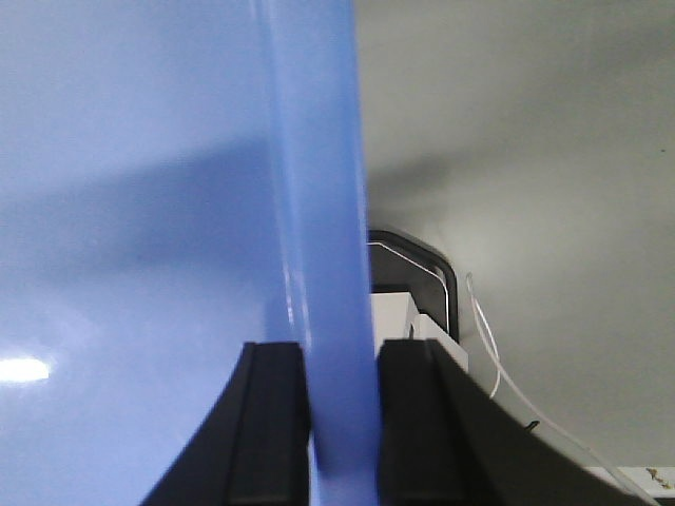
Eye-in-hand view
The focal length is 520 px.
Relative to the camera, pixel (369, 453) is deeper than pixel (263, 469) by 3 cm.
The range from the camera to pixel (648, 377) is 104 cm.
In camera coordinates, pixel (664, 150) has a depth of 98 cm.
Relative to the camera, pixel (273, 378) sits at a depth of 10 cm.
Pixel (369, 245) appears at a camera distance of 138 cm.
